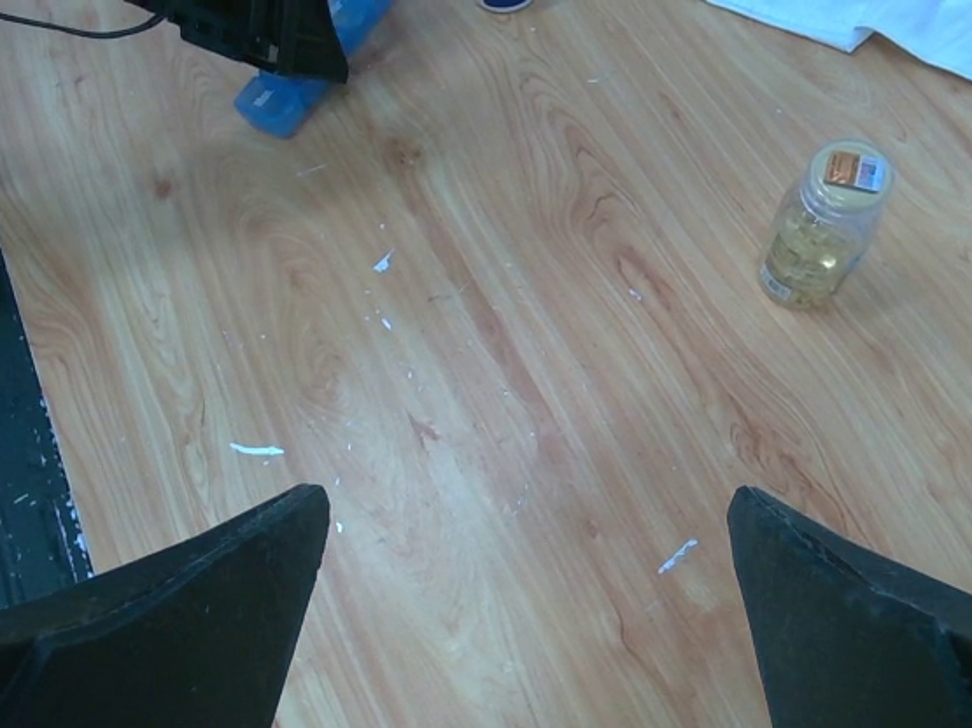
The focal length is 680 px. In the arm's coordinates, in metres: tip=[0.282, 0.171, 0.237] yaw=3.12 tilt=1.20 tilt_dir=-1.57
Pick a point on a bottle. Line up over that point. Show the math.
Bottle: pixel (827, 217)
Where the gripper would land: (565, 589)
Error right in the picture: about 0.131 m
Error up in the picture: about 0.167 m
Picture right, in the arm's axes = (cos(yaw), sin(yaw)) = (cos(3.12), sin(3.12)) = (-1.000, 0.022)
Picture up, in the arm's axes = (-sin(yaw), cos(yaw)) = (-0.022, -1.000)
Move = error right * picture right + error up * picture up = 0.131 * (-1.000, 0.022) + 0.167 * (-0.022, -1.000) = (-0.135, -0.164) m
Target = tip + move = (0.282, 0.171) + (-0.135, -0.164) = (0.147, 0.007) m
Distance to move = sqrt((-0.135)^2 + (-0.164)^2) = 0.212 m
Lined up before the move (within 0.02 m)? 0.212 >= 0.02, so no
